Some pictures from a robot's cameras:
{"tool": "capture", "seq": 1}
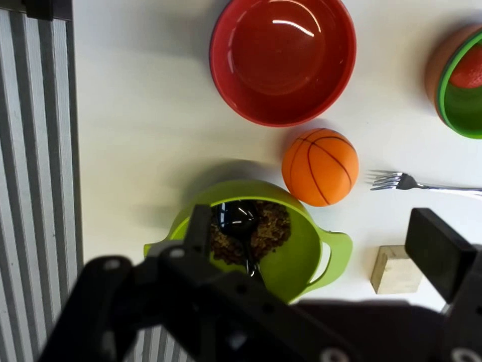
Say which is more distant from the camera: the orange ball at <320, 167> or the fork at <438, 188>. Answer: The fork
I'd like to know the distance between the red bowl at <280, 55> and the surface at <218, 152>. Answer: Approx. 14 cm
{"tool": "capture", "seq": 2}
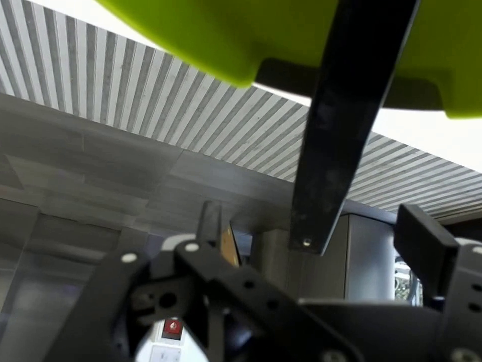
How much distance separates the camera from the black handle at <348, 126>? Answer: Approx. 11 cm
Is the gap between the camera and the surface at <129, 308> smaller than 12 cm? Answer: Yes
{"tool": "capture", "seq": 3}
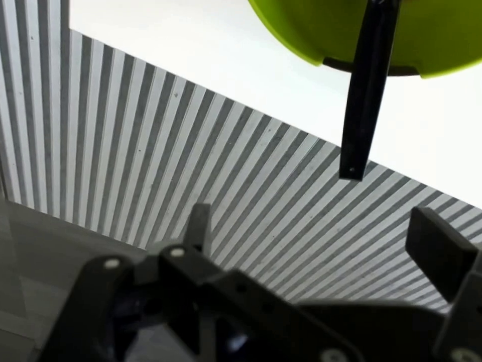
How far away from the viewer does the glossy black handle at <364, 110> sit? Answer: Approx. 22 cm
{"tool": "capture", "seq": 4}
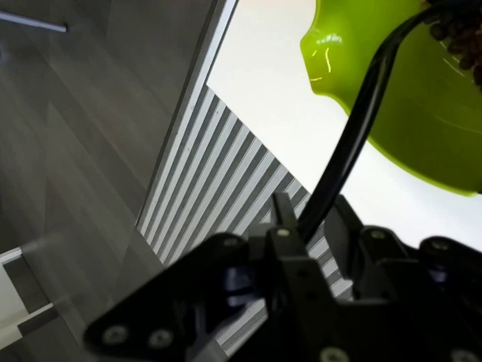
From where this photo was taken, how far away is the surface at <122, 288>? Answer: Approx. 285 cm
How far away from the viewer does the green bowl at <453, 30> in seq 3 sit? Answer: Approx. 23 cm
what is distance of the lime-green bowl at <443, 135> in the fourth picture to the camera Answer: Approx. 22 cm
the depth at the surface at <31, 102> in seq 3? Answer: Approx. 44 cm
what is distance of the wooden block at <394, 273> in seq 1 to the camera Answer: Approx. 54 cm
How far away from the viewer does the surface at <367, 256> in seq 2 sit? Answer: Approx. 298 cm
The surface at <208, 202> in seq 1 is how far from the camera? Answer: Approx. 40 cm
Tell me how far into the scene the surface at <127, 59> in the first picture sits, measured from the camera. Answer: Approx. 39 cm
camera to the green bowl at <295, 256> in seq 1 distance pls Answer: Approx. 49 cm
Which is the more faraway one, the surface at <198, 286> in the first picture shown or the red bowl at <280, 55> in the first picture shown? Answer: The red bowl at <280, 55> in the first picture shown
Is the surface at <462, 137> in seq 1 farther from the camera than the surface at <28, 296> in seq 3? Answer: No
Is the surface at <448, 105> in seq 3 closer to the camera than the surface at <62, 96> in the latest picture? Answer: Yes
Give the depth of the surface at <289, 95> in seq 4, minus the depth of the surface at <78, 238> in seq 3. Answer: -194 cm
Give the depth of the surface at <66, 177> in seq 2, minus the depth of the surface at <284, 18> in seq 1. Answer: 275 cm
